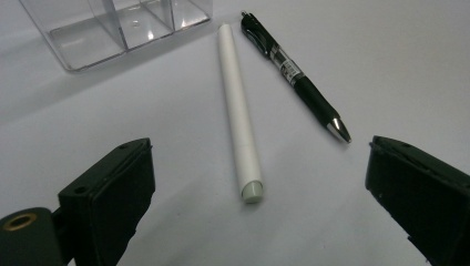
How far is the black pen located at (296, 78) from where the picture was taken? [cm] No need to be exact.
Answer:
17 cm.
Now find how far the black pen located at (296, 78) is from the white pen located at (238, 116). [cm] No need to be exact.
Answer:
6 cm.
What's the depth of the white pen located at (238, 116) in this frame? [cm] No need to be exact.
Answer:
15 cm.
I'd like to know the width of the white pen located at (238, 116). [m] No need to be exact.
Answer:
0.01 m.
